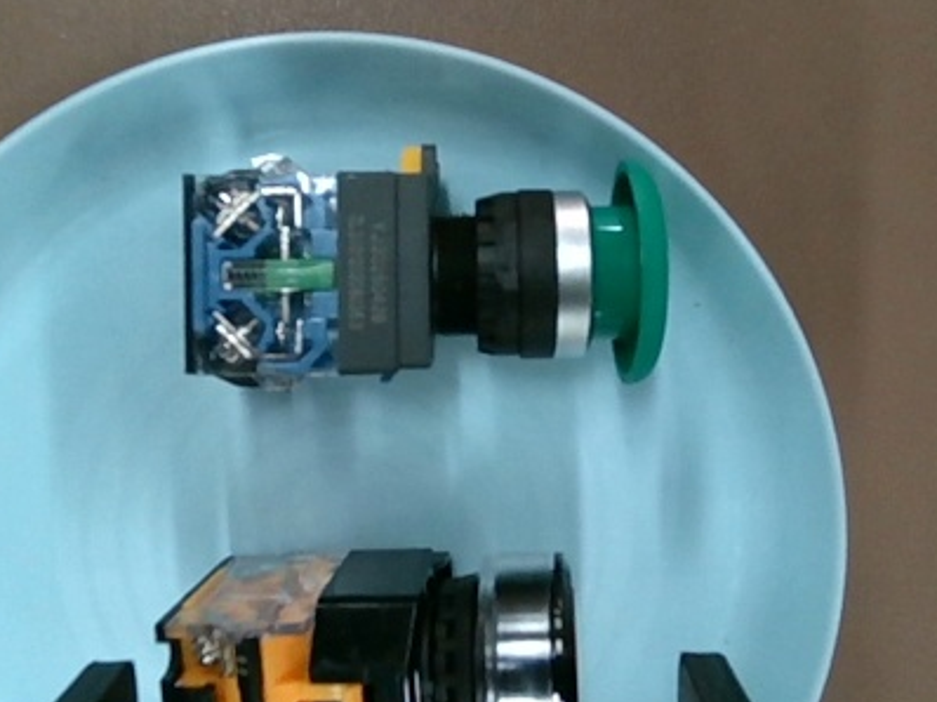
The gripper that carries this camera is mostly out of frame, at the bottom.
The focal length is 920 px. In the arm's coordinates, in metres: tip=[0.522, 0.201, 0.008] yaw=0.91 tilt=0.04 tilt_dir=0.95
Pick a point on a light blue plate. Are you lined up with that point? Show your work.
Light blue plate: at (22, 484)
Going straight down, the gripper lands at: (414, 675)
Error right in the picture ≈ -0.074 m
Error up in the picture ≈ 0.034 m
Picture right, in the arm's axes = (cos(yaw), sin(yaw)) = (cos(0.91), sin(0.91)) = (0.614, 0.790)
Picture up, in the arm's axes = (-sin(yaw), cos(yaw)) = (-0.790, 0.614)
Move = error right × picture right + error up × picture up = -0.074 × (0.614, 0.790) + 0.034 × (-0.790, 0.614) = (-0.072, -0.038) m
New position = tip + move = (0.522, 0.201) + (-0.072, -0.038) = (0.450, 0.163) m
Length of the move = √((-0.072)² + (-0.038)²) = 0.081 m
Lined up (within 0.02 m)? 0.081 ≥ 0.02, so no
